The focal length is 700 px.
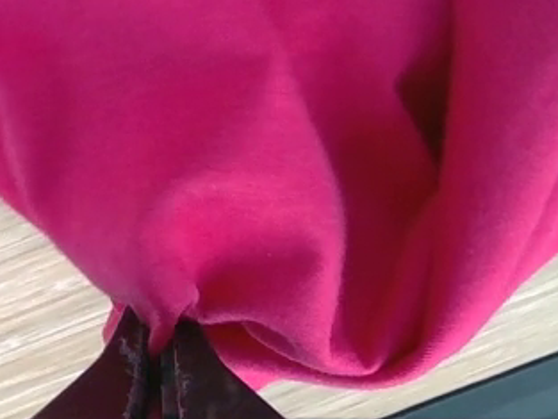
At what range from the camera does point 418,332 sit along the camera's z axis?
16.9cm

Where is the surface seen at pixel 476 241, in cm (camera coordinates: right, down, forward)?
(4.2, 0.7, 16.0)

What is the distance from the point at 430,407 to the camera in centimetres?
37.8

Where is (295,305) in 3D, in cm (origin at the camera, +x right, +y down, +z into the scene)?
(0.3, 1.9, 14.1)

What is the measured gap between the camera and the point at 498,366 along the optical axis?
37.1 centimetres

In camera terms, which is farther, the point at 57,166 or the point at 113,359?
the point at 57,166

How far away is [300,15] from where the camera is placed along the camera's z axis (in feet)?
0.503

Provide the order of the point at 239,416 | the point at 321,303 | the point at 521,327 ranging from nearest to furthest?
1. the point at 239,416
2. the point at 321,303
3. the point at 521,327

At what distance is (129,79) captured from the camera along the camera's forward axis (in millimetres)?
128

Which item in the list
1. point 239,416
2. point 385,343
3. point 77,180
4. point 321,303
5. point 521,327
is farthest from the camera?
point 521,327

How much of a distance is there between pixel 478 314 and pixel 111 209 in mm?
90

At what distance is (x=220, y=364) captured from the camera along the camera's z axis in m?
0.106

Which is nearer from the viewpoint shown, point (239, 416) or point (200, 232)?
point (239, 416)

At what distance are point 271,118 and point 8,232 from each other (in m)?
0.100

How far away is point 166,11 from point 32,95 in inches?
1.17

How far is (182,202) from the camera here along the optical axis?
0.126 m

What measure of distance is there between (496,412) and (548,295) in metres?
0.105

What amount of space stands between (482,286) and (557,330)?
22.2 centimetres

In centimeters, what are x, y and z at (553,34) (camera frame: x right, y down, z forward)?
(5.4, -3.5, 14.9)

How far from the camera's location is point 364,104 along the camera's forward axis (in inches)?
6.42

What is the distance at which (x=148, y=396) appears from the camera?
0.310 feet

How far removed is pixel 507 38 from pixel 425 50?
0.75 inches

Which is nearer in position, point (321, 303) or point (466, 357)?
point (321, 303)
